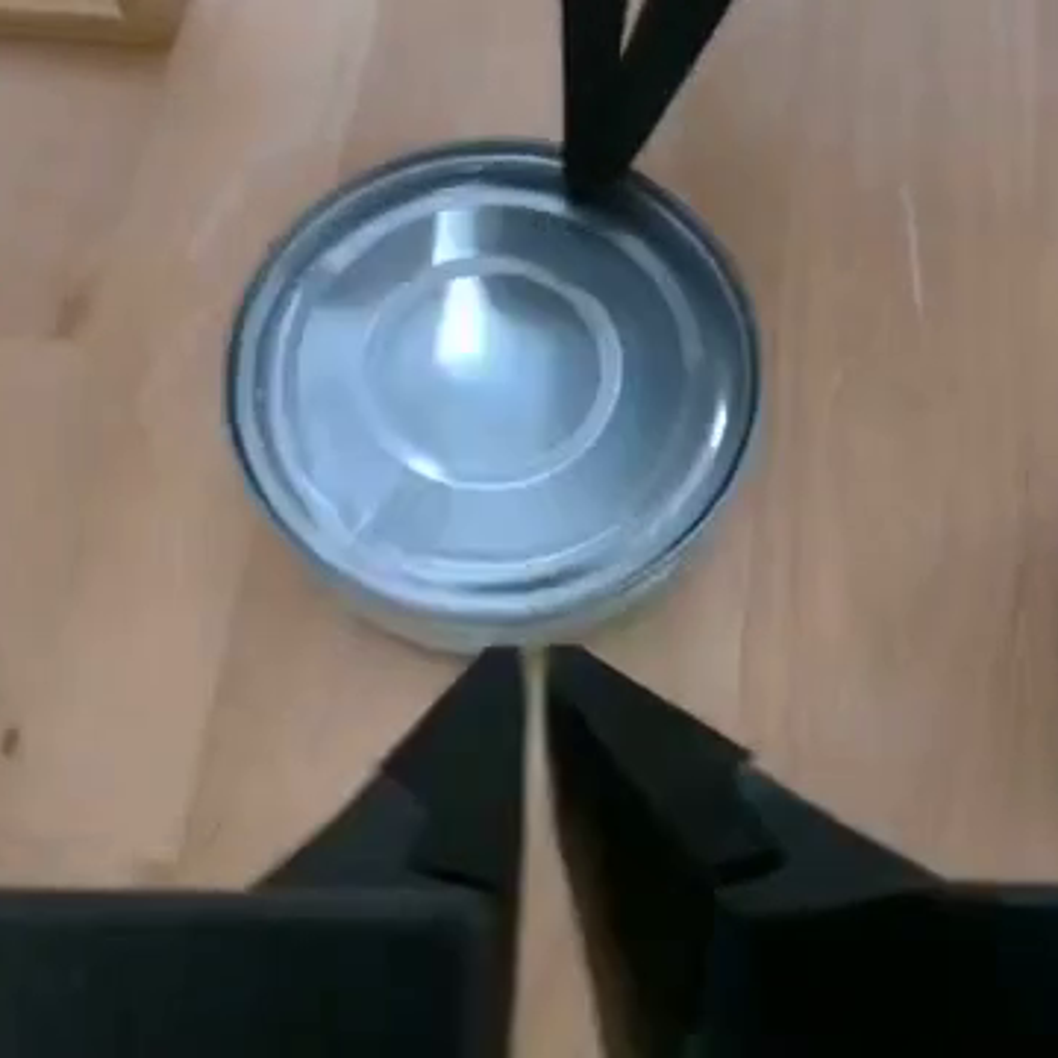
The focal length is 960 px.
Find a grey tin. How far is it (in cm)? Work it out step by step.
Position in the image: (495, 348)
Edges: (317, 567), (676, 207)
Size in the image = √((676 − 317)² + (567 − 207)²) = 508 px
Physical size ≈ 8.3 cm
Distance = focal length × physical size ÷ size in the image = 960 × 8.3 ÷ 508 = 15.7 cm
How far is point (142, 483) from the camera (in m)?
0.19
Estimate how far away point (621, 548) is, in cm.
14.4
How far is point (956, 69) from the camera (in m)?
0.20
